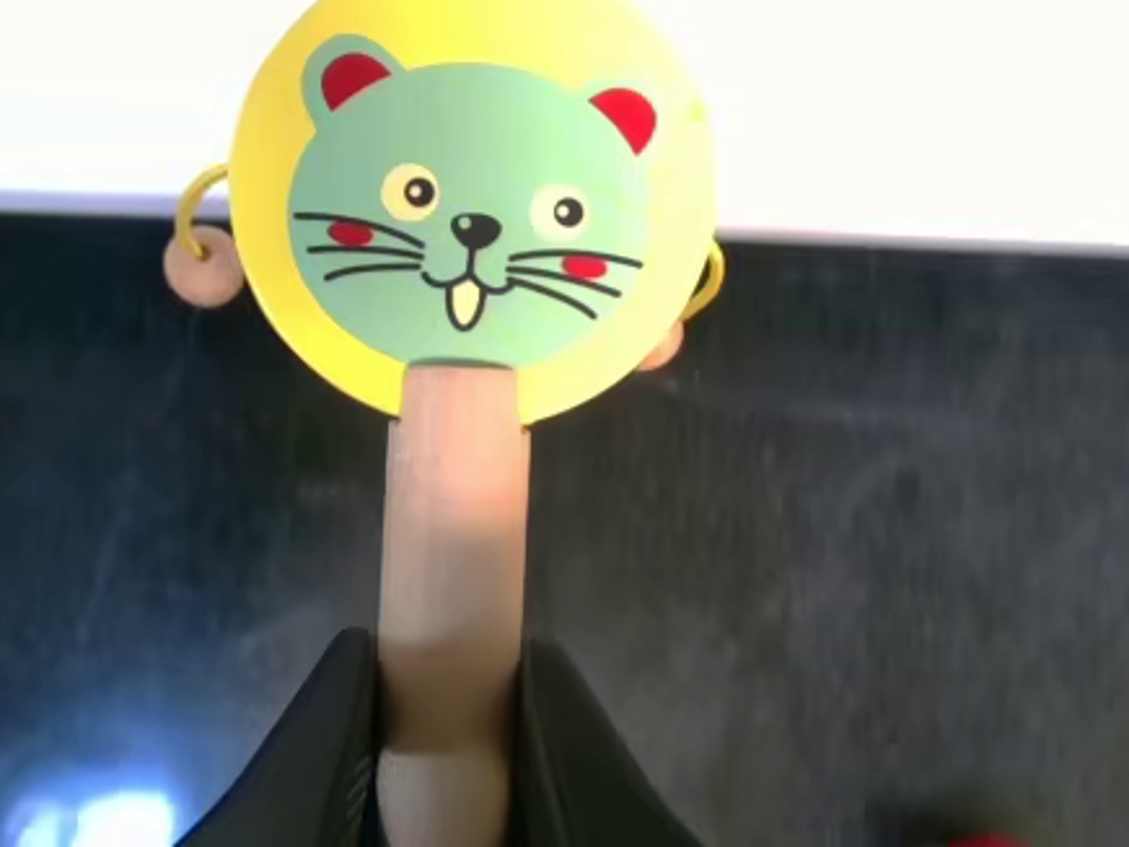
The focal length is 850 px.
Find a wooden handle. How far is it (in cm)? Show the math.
Position in the image: (451, 537)
Endpoints: (381, 604), (521, 611)
Size in pixels = sqrt((521 - 381)^2 + (611 - 604)^2) = 140 px
Real size ≈ 1.4 cm
Depth = focal length * real size / size in pixels = 850 * 1.4 / 140 = 8.5 cm
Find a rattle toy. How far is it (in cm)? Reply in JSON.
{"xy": [477, 211], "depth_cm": 8.6}
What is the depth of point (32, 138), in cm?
16.5
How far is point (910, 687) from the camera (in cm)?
28.5
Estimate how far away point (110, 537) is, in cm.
24.1
